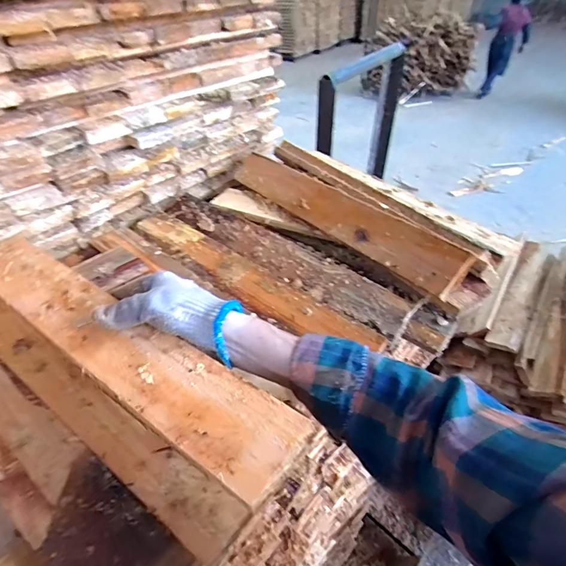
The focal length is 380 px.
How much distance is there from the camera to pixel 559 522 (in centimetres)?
20.7

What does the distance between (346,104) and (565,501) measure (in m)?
1.496

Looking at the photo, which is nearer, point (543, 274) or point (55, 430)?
point (55, 430)

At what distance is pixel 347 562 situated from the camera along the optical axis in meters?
1.487

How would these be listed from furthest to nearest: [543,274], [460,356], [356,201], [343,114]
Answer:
1. [343,114]
2. [543,274]
3. [460,356]
4. [356,201]

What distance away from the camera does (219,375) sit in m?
0.316

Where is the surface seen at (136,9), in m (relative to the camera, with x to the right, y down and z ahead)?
(-0.223, -0.417, 0.574)

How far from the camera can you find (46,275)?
440 millimetres

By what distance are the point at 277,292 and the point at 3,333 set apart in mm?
355

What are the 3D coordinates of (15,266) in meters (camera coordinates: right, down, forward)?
(-0.325, -0.020, 0.458)

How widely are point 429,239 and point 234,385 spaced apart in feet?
1.210

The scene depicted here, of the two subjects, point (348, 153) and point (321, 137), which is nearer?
point (321, 137)

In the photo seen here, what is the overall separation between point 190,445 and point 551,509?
0.224 m

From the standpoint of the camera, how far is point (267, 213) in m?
0.725

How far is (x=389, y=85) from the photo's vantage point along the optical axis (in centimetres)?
126.4

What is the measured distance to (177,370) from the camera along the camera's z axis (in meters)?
0.321

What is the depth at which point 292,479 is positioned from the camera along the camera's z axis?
1.723 ft

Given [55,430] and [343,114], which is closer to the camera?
[55,430]

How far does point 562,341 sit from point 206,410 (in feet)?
3.427

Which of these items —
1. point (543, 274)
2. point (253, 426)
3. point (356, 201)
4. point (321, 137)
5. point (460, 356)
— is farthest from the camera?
point (543, 274)

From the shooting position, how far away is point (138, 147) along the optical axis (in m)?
0.677

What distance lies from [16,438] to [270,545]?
1.180 ft

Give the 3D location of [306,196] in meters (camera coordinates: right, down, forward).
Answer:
(0.042, -0.158, 0.689)
